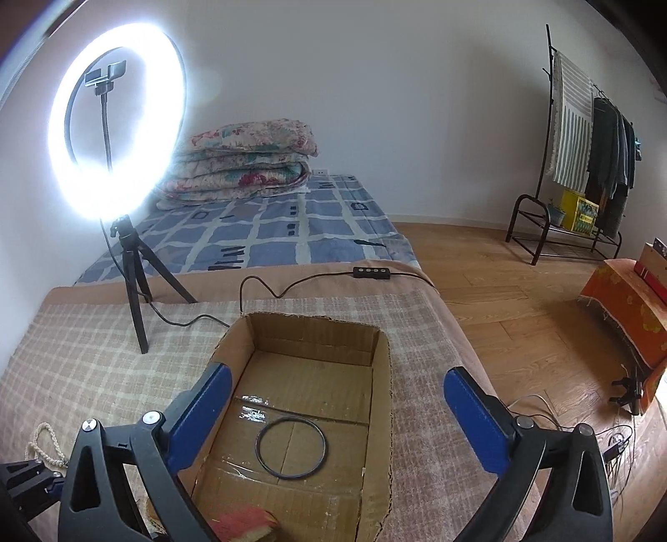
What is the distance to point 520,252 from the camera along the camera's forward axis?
1.38m

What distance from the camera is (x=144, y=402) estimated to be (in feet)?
0.78

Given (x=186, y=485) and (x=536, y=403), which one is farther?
(x=536, y=403)

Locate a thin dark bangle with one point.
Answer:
(260, 447)

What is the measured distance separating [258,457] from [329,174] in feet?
4.81

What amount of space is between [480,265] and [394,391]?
1188 mm

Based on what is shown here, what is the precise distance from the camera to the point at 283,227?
72.1 centimetres

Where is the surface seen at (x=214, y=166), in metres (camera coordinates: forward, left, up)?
(0.876, 0.493, 0.500)

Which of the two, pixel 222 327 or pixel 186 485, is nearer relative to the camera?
pixel 186 485

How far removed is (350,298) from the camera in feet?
1.38

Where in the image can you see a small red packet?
(242,523)

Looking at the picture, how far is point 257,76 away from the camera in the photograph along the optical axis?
100.6 cm

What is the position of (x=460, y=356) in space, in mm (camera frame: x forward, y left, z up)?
(311, -170, -90)

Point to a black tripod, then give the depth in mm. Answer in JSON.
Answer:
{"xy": [134, 292], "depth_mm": 297}

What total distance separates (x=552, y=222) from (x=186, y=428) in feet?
6.02

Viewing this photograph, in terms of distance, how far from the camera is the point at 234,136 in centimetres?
80.6

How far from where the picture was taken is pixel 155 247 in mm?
617

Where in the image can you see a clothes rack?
[550, 104]

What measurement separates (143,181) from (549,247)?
2.27 m

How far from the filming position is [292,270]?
19.25 inches

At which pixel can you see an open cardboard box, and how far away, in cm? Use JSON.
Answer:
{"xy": [382, 375], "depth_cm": 25.2}

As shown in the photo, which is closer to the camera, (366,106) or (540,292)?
(540,292)
